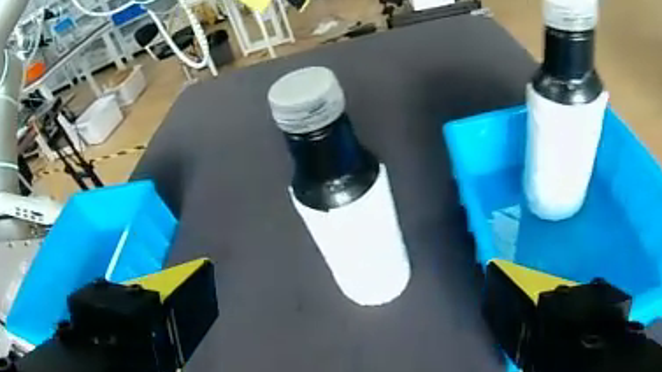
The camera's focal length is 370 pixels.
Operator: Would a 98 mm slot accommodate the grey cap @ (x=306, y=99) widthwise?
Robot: Yep
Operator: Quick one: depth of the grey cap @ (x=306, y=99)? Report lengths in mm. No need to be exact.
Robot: 189 mm
